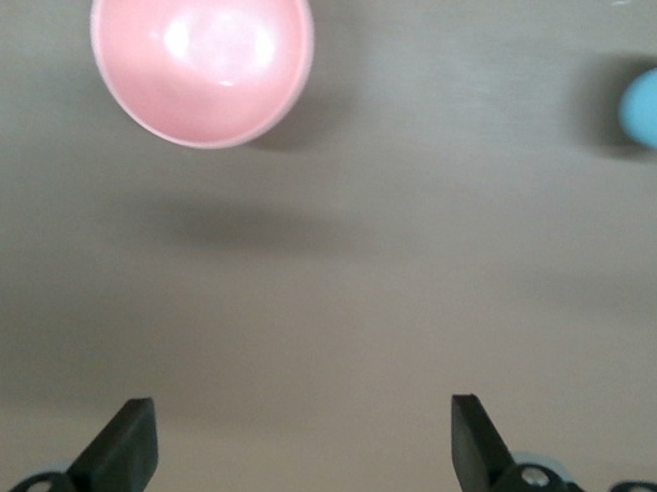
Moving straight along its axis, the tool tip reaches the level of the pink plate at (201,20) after 8 inches.
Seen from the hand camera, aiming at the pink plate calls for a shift up.
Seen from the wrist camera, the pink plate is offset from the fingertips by 3 inches left.
